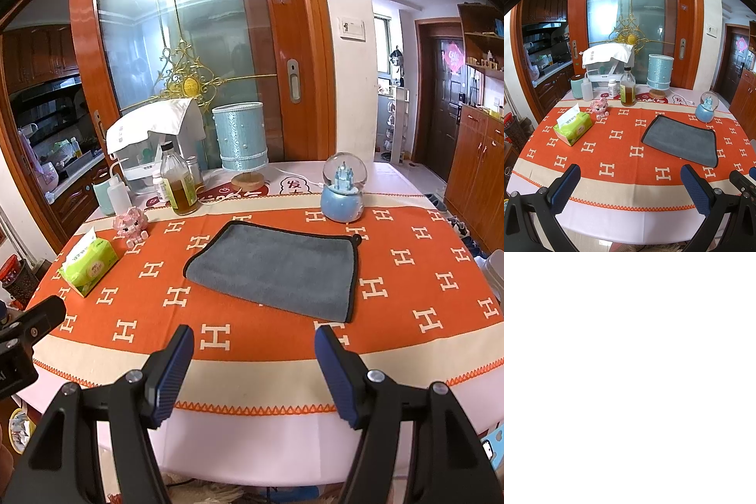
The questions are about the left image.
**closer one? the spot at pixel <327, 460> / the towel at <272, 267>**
spot at pixel <327, 460>

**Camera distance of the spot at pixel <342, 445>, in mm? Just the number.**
200

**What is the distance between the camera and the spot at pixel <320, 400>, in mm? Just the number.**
250

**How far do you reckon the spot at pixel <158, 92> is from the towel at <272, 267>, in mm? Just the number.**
775

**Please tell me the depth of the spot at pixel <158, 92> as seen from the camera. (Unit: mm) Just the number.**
683

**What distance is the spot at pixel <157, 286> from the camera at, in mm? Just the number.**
437

